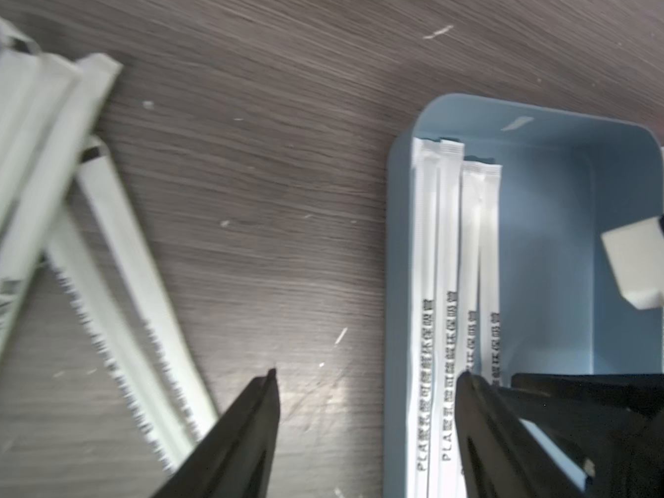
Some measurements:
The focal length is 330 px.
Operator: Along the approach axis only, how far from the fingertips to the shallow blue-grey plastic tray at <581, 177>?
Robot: ~161mm
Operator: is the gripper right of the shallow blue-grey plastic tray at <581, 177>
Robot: no
